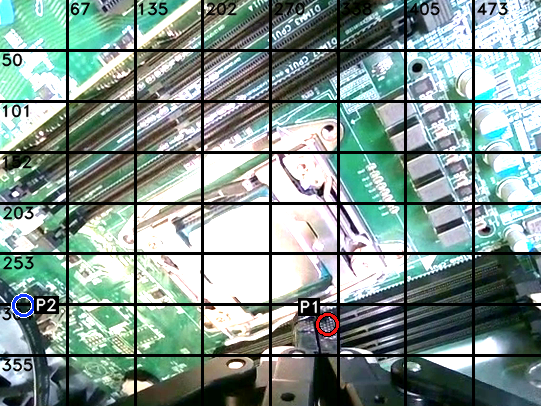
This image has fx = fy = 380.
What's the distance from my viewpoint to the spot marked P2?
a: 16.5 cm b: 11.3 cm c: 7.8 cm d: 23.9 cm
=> a
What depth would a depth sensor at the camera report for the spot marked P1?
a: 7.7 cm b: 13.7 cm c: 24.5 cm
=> b
